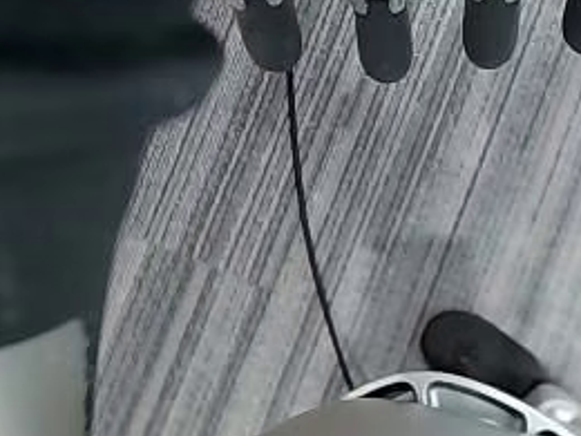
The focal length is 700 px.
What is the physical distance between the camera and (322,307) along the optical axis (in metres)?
0.590

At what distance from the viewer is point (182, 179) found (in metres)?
0.631

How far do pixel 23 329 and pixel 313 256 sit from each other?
533 mm

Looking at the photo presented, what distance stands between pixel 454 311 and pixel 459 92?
7.21 inches

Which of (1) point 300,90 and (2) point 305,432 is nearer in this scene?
(2) point 305,432

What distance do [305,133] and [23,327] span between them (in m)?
0.551

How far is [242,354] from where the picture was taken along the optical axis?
60.3 cm

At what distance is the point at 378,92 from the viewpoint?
1.957 feet

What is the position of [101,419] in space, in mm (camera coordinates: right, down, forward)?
(-162, 175, 628)

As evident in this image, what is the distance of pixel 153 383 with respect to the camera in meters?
0.620

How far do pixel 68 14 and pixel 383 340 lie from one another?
538 millimetres

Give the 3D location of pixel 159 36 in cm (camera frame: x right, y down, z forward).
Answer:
(-1.2, -1.6, 6.5)

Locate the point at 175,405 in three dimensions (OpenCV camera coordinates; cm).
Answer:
(-9.7, 16.1, 61.3)

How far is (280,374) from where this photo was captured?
0.594 m

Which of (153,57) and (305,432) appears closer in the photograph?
(153,57)

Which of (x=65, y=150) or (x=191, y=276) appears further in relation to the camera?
(x=191, y=276)

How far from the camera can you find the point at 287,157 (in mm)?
610

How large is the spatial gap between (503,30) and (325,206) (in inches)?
16.57

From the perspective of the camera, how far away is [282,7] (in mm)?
155

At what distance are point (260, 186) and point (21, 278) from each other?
551mm

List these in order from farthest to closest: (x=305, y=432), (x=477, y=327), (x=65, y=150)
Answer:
(x=477, y=327) → (x=305, y=432) → (x=65, y=150)

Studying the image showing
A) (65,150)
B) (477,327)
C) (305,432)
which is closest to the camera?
(65,150)

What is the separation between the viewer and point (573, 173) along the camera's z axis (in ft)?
1.811
